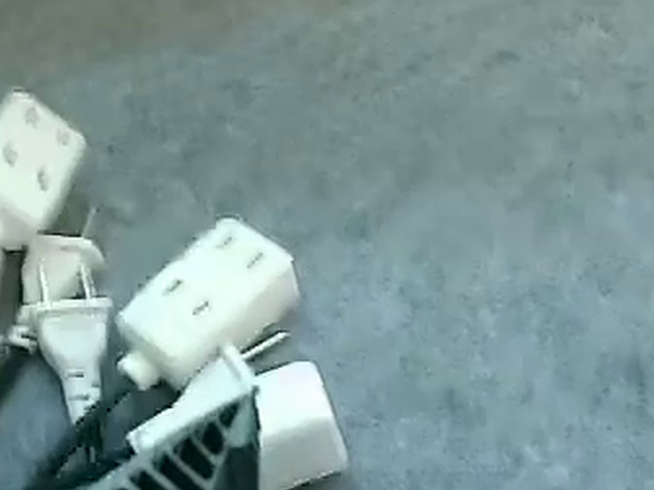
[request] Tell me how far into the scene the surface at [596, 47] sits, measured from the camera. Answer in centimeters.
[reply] 33.5 cm.
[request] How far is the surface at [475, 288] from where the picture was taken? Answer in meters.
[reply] 0.271 m.
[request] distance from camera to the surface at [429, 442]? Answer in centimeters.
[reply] 23.9 cm.
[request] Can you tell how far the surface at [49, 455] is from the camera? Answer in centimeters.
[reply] 25.1 cm.
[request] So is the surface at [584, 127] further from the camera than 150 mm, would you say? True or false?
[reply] True.
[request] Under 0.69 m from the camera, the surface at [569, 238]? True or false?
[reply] True.
